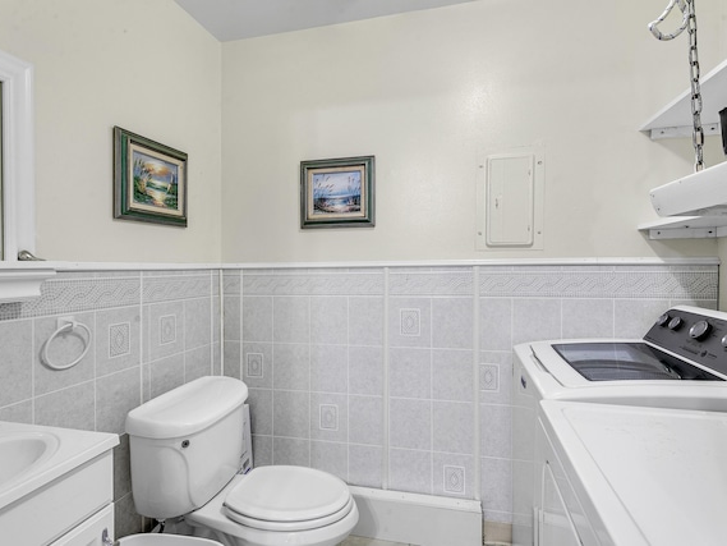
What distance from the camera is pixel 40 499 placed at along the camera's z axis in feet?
2.70

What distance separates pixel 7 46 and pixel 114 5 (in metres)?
0.48

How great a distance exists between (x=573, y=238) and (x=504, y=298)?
1.25 feet

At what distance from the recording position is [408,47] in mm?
1872

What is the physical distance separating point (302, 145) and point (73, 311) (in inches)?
47.0

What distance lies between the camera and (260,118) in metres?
2.06

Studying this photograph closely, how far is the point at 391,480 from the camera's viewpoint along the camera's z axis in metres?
1.87

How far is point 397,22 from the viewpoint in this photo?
74.0 inches

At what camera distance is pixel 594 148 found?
1.69 meters

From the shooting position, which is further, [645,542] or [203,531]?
[203,531]

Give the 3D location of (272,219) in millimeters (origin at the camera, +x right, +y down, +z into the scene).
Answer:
(-454, -269, 2040)

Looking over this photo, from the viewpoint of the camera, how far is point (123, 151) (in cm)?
152

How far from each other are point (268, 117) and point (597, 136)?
152 centimetres

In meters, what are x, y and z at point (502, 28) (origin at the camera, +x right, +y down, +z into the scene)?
(0.61, -1.07, 1.77)

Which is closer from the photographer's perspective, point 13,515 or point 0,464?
point 13,515

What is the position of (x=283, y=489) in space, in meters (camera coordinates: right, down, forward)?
(-0.31, 0.82, 1.55)

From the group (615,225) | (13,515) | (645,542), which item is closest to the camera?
(645,542)

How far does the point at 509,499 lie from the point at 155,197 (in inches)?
77.8

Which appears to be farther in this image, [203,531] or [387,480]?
[387,480]

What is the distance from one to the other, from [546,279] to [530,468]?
2.65 ft

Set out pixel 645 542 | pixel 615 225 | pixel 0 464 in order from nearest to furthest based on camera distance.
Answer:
pixel 645 542 → pixel 0 464 → pixel 615 225

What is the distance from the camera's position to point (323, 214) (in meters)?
1.96

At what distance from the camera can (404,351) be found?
6.13 ft
